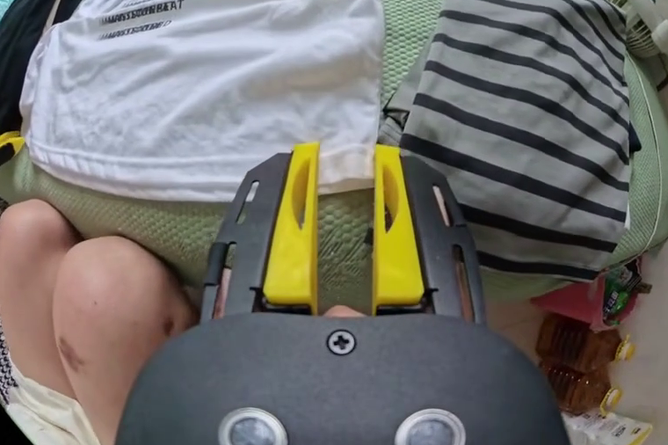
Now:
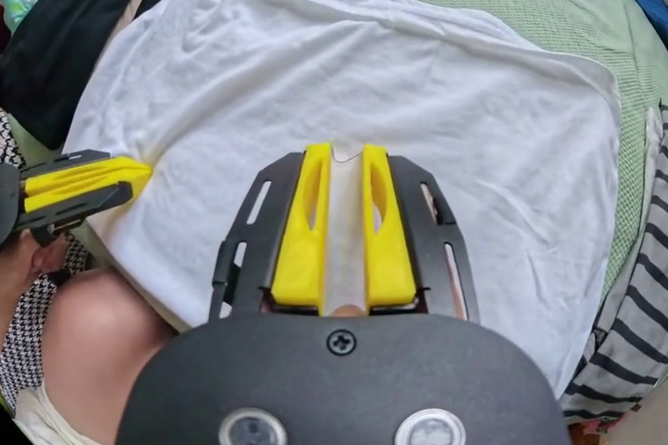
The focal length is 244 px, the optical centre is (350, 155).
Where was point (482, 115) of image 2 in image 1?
out of view
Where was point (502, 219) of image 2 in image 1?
[236, 42]
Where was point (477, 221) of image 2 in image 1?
[216, 48]
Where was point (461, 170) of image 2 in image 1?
[208, 27]
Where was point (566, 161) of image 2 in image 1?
out of view
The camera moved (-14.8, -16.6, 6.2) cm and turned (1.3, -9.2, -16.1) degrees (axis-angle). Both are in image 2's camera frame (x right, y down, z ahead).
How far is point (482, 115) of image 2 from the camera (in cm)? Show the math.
Match in image 1: out of view, so can't triangulate
Depth by eye: about 17.8 cm
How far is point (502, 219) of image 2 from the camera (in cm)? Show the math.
Match in image 1: (236, 42)
Lens distortion: too large to triangulate
Depth by eye: about 15.2 cm
